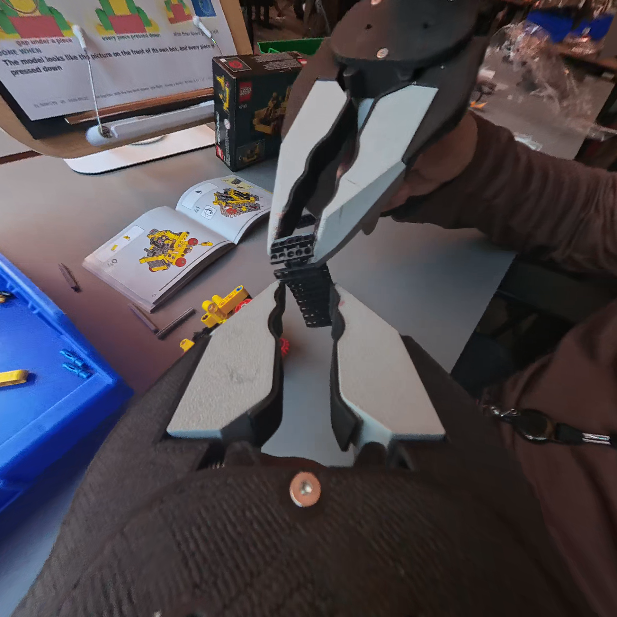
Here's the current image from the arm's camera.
1. If I'm looking through this camera, how far away is the point at column 412, row 94? Give it in inches.
4.9 in
2. Pick the farther one: the point at column 302, row 183 or the point at column 501, row 258.
The point at column 501, row 258
3. Which has more distance from the camera: the point at column 257, row 387 or the point at column 387, row 106?
The point at column 387, row 106
4. What's the distance between the point at column 412, row 94 and the point at column 614, row 248? Give it in inches.
13.3 in
5. Is the point at column 614, row 248 more remote from the camera than the point at column 556, row 478? Answer yes or no.
Yes
